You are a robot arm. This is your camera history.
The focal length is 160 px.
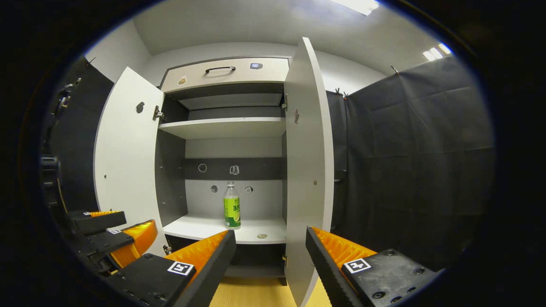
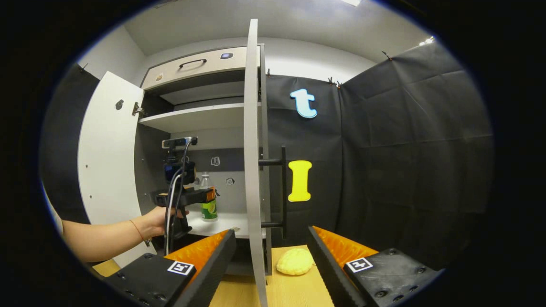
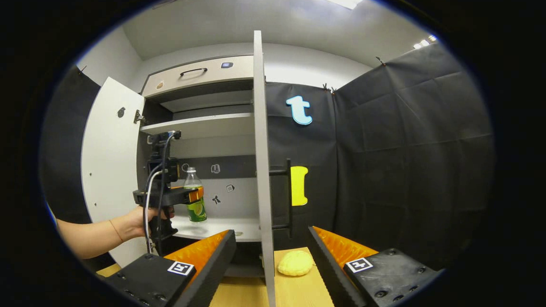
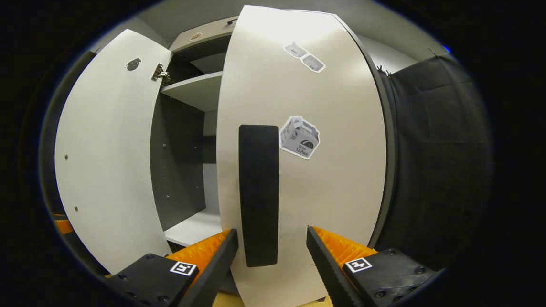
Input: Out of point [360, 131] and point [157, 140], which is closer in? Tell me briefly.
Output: The closer one is point [360, 131].
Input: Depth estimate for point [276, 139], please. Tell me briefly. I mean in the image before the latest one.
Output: It's 107.1 cm away.
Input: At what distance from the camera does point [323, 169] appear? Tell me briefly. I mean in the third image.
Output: The depth is 110.3 cm.
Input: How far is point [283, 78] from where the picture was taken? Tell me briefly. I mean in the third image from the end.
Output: Point [283, 78] sits about 112.7 cm away.
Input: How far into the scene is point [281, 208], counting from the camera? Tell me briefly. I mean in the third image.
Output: About 100.9 cm from the camera.
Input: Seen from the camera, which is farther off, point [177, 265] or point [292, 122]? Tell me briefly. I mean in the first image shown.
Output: Point [292, 122] is farther.
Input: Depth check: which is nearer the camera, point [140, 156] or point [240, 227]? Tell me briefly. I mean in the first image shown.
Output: Point [140, 156] is closest.
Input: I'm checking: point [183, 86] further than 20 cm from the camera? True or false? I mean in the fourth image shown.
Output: True.
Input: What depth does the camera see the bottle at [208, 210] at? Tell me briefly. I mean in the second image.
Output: I'd say 51.2 cm.
